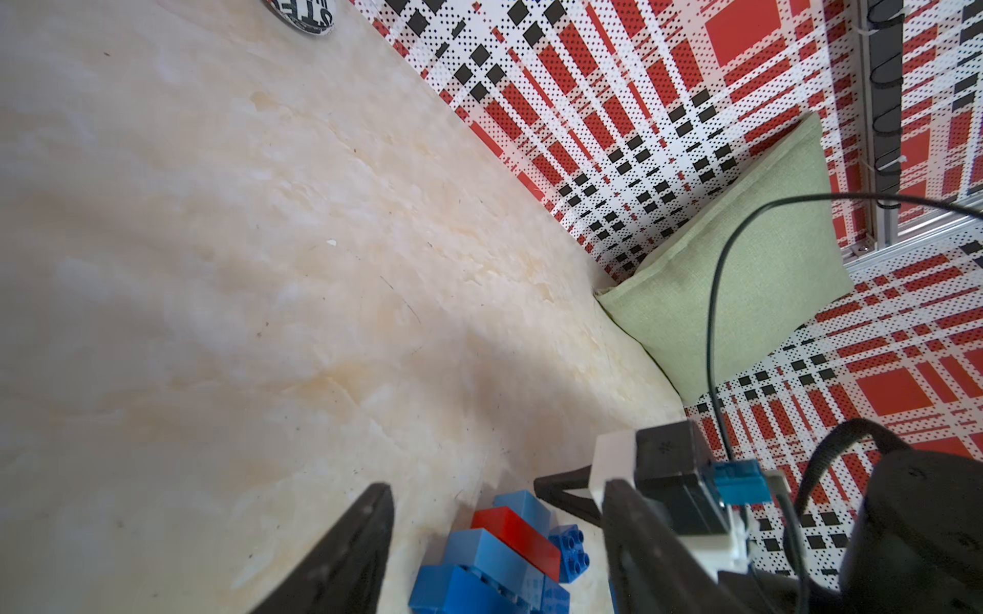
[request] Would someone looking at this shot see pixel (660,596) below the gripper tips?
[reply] yes
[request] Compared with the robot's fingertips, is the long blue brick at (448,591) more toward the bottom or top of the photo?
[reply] bottom
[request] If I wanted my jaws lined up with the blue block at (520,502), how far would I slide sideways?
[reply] 0.017 meters right
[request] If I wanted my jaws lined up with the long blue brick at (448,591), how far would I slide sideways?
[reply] 0.026 meters left
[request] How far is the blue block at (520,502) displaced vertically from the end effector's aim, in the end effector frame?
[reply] 0.146 meters down
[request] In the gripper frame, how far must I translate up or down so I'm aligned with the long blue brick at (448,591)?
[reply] 0.123 meters down
